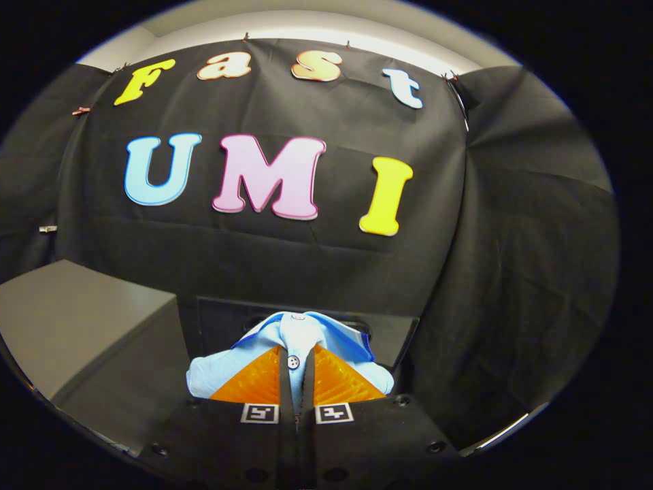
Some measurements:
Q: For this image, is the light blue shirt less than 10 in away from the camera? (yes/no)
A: Yes.
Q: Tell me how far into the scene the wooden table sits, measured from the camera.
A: I'd need a view that shows the wooden table, and this one doesn't.
